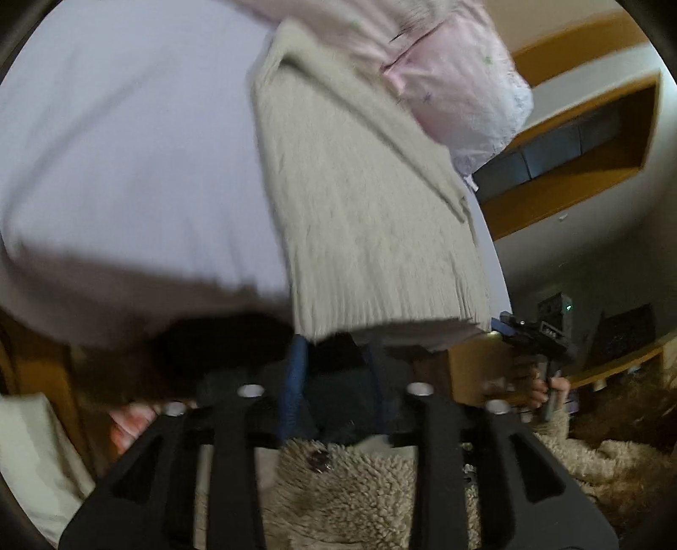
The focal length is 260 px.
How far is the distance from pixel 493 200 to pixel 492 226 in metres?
0.217

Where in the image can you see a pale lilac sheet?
(126,147)

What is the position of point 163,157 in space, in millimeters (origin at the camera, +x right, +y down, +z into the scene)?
(-97, -66, 110)

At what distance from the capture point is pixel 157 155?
10.7 centimetres

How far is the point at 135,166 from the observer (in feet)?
0.315

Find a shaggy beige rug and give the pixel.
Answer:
[359, 487]

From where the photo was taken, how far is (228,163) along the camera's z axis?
0.487 feet

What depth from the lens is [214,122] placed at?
140mm

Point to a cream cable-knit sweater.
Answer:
[359,202]

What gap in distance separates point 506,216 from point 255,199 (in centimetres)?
193.3

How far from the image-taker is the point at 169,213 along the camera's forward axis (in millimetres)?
107

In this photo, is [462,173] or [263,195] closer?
[263,195]

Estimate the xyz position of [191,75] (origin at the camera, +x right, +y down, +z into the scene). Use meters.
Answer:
(-0.114, -0.157, 0.132)

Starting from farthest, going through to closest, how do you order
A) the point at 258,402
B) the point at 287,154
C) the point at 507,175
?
the point at 507,175
the point at 287,154
the point at 258,402

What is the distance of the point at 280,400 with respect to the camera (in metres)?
0.079

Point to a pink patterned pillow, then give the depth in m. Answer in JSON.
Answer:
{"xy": [457, 68], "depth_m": 0.355}

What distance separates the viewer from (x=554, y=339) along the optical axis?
0.883 ft

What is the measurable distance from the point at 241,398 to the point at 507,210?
2.027 meters

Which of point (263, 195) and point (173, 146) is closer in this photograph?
point (173, 146)

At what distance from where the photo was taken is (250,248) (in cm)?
14.9

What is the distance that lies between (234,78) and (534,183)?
202.4cm
